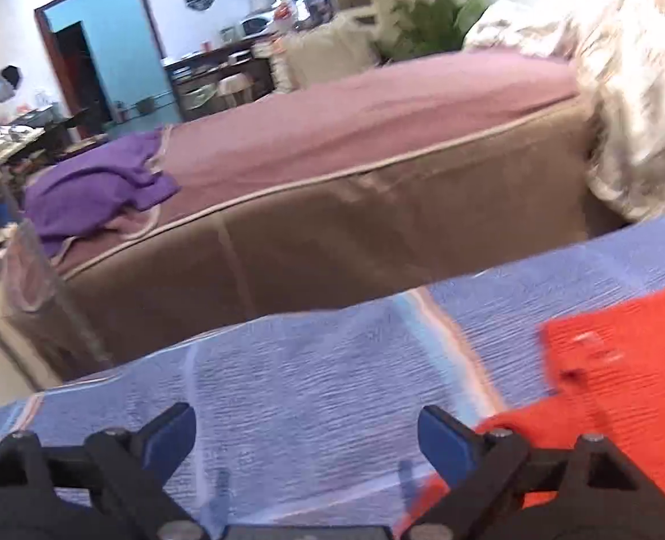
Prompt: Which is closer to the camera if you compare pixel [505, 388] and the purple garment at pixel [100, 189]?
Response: pixel [505, 388]

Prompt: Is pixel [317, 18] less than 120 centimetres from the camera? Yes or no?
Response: no

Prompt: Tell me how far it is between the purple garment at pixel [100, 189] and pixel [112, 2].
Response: 424.3 centimetres

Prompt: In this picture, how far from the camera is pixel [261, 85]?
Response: 387.5 centimetres

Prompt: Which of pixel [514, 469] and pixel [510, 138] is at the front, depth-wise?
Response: pixel [514, 469]

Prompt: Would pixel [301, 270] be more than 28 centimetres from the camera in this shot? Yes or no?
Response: yes

